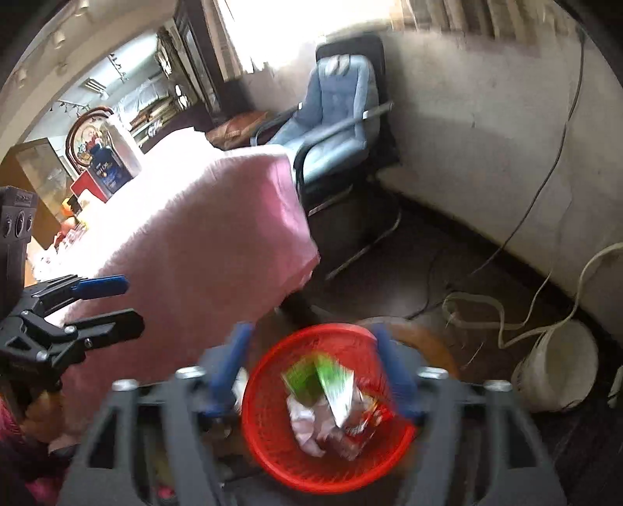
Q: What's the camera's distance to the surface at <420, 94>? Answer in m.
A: 0.609 m
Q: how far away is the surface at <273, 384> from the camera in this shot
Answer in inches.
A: 11.7 in
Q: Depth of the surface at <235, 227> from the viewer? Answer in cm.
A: 26.3 cm
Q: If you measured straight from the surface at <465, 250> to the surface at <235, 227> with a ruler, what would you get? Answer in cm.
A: 99.1 cm
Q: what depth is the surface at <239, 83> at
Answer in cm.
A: 143.4 cm
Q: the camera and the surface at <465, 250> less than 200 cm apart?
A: Yes
